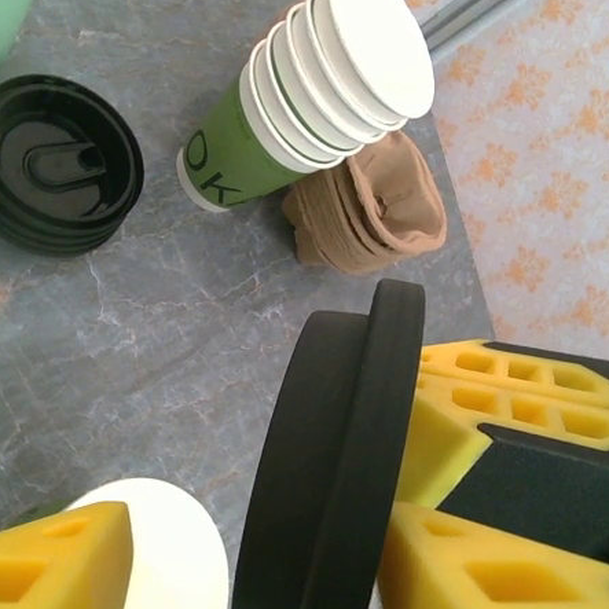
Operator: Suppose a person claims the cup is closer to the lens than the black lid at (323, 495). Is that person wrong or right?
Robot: Wrong.
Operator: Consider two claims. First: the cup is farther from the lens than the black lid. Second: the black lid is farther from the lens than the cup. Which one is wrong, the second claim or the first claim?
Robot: The second claim.
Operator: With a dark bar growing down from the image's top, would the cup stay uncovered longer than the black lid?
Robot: No.
